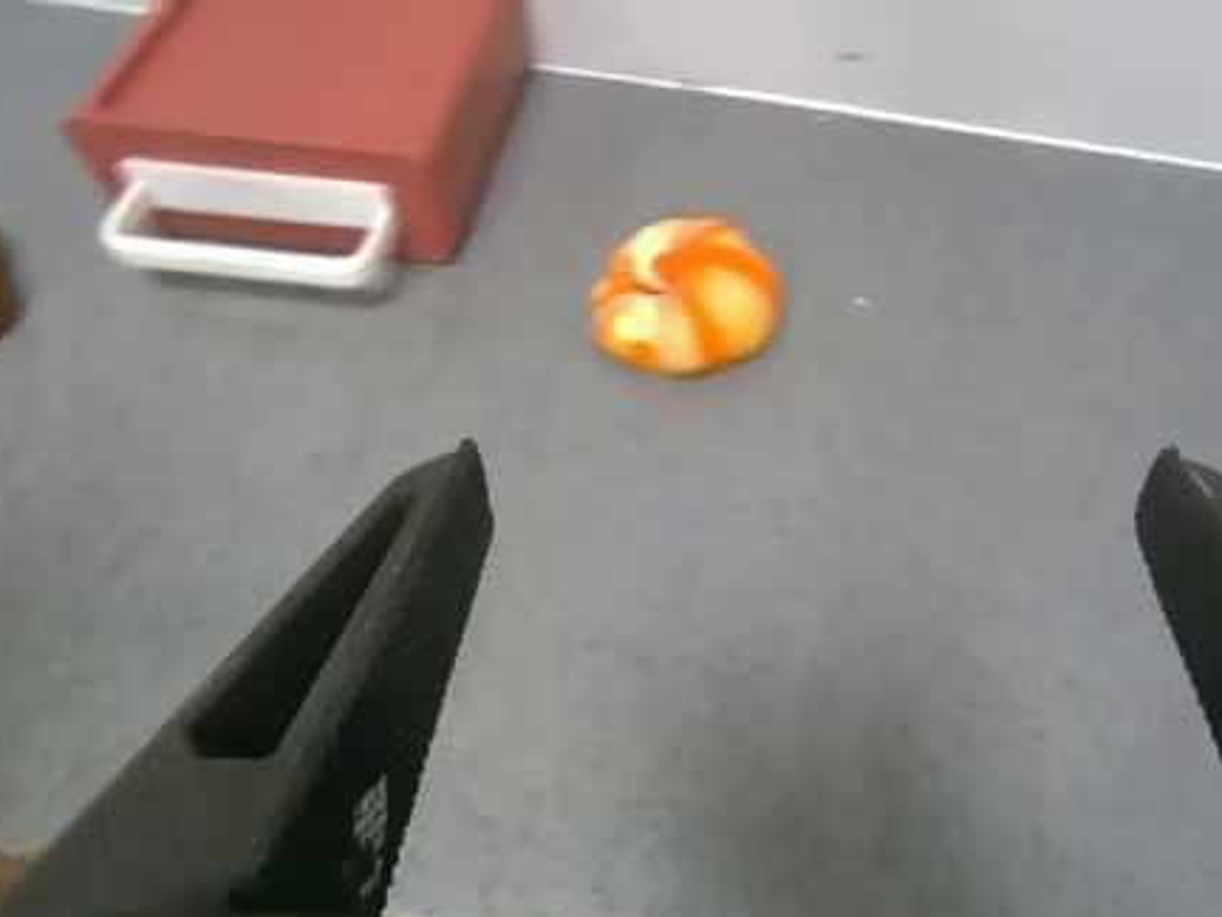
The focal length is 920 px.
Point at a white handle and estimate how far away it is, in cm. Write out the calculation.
Position in the image: (168, 185)
Opposite edges: (107, 211), (394, 240)
Apparent size = √((394 − 107)² + (240 − 211)²) = 288 px
Actual size ≈ 15.7 cm
Depth = focal length × actual size ÷ apparent size = 920 × 15.7 ÷ 288 = 50.2 cm
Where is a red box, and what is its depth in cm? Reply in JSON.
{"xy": [357, 89], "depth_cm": 51.8}
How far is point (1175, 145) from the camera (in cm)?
63.1
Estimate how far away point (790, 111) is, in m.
0.644
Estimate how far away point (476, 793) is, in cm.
39.0
